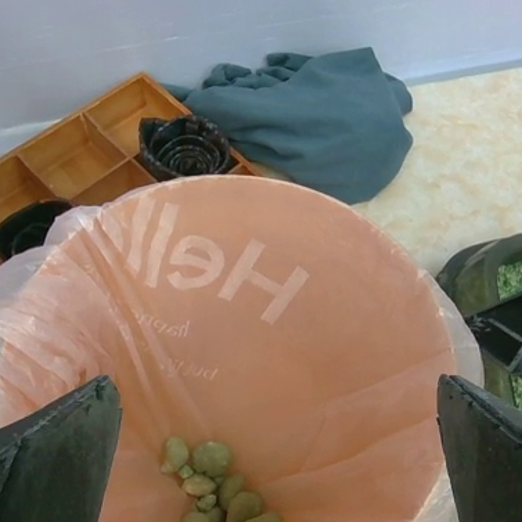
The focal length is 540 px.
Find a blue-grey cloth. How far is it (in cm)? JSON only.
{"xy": [319, 119], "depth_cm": 56.8}
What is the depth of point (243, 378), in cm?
42.0
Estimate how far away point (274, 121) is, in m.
0.577
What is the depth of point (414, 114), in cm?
68.8
